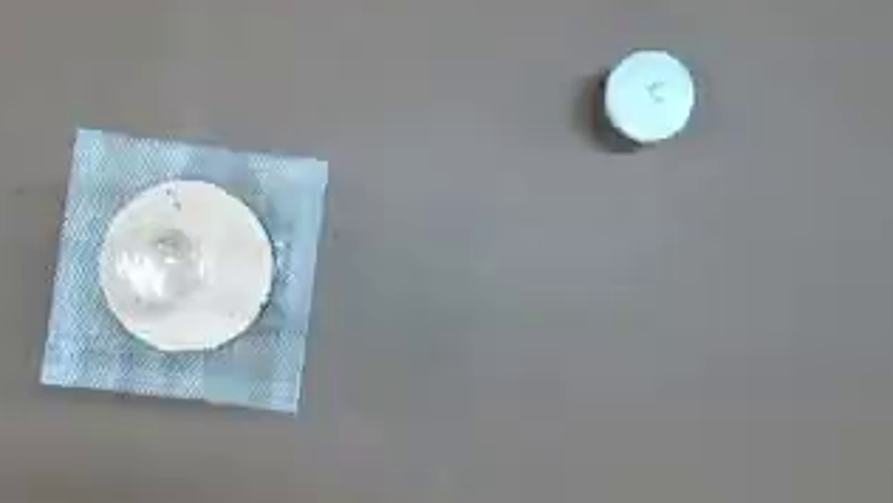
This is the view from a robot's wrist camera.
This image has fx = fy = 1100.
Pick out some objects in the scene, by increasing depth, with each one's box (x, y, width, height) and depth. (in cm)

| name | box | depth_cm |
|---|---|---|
| clear glass object | [113, 229, 93, 79] | 52.7 |
| white bottle cap | [99, 181, 175, 172] | 52.9 |
| white bottle cap | [605, 51, 90, 93] | 63.3 |

